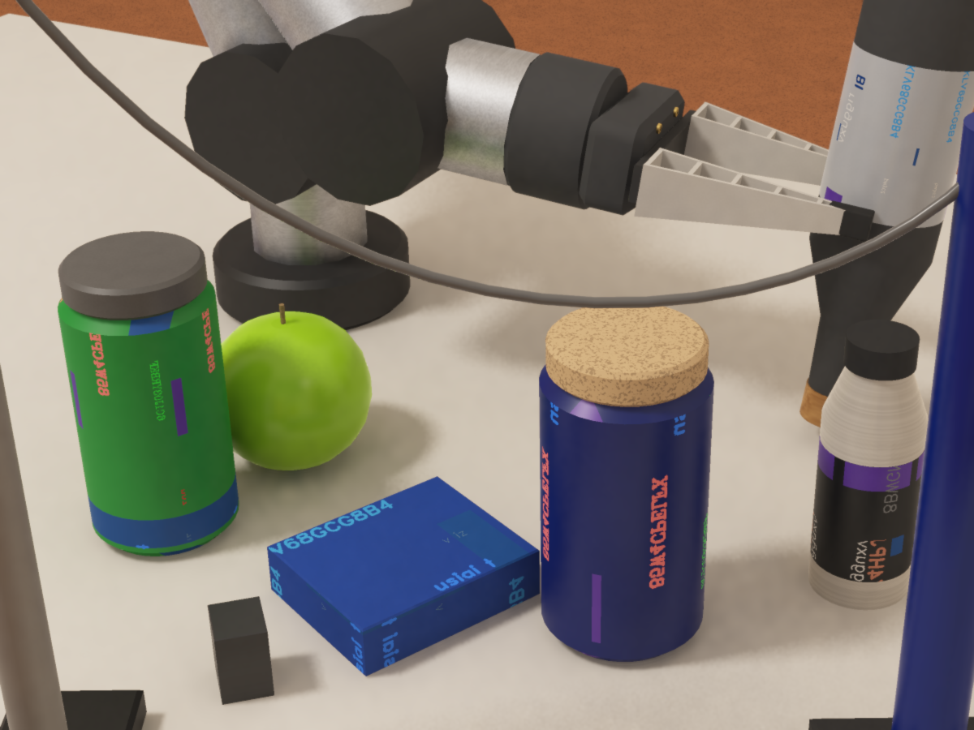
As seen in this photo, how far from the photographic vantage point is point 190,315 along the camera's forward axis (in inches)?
29.14

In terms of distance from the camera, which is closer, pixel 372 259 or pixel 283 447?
pixel 372 259

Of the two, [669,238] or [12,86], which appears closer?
[669,238]

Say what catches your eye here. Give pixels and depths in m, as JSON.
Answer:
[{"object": "block", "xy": [241, 650], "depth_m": 0.685}, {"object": "bottle", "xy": [889, 164], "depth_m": 0.774}]

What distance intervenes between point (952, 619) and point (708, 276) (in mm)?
477

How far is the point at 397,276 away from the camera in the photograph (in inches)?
39.28

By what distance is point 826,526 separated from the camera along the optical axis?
0.734 metres

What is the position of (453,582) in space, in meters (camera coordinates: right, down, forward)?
(-0.014, 0.093, 0.725)

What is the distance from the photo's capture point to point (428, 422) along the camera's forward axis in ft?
2.927

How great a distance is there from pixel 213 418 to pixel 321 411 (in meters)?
0.063

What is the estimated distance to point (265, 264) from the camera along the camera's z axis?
987 mm

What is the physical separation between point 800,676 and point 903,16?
0.293 meters

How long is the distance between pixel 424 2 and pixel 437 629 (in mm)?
331

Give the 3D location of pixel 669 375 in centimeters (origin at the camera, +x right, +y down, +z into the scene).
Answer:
(7.0, 0.4, 64.8)

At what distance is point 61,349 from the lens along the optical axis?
97.5cm

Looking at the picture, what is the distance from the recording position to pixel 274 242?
3.225 feet

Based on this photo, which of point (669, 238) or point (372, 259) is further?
point (669, 238)

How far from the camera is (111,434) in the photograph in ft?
2.473
